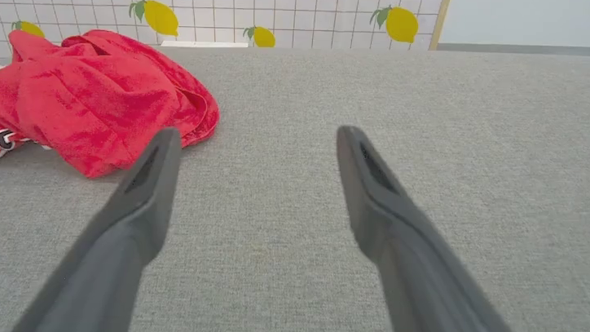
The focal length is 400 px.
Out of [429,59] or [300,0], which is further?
[300,0]

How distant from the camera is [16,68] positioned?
26.3 centimetres

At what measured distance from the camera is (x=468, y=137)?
1.119 ft

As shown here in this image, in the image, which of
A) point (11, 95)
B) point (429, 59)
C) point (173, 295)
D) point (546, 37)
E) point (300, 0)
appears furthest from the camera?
point (546, 37)

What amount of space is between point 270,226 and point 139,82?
0.140 m

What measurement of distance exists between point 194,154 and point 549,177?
0.262 meters

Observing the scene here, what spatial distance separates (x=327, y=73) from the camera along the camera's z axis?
41.9 cm

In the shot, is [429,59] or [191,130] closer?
[191,130]

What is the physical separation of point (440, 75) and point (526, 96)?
0.080 metres

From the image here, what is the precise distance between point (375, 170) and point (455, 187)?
22.4 cm

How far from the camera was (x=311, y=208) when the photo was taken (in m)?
0.270

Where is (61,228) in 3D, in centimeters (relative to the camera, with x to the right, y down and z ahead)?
(-14.9, 4.1, 24.2)

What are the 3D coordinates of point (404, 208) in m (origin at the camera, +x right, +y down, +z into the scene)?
(0.021, 0.008, 0.083)

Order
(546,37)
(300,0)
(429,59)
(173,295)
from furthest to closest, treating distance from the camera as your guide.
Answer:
(546,37), (300,0), (429,59), (173,295)

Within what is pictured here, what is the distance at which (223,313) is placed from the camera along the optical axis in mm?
217

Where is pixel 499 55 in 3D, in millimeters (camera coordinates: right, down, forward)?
(248, -135, 498)

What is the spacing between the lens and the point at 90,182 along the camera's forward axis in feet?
0.888

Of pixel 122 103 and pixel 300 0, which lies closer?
pixel 122 103

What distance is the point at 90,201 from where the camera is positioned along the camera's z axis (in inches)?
10.16

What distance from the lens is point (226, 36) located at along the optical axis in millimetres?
954

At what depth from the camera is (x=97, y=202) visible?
0.258 m

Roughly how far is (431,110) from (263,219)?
0.199m

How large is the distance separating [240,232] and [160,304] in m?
0.062
